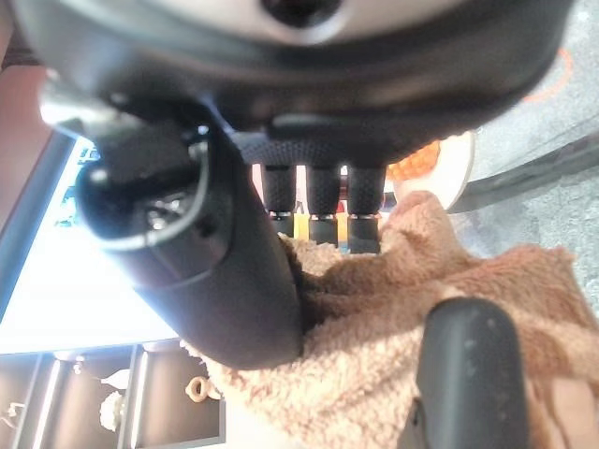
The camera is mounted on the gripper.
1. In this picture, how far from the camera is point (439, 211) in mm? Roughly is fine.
112 millimeters
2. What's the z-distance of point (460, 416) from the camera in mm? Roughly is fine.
62 millimeters
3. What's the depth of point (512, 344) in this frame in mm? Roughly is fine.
64 millimeters
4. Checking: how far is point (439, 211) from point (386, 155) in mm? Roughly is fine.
47 millimeters
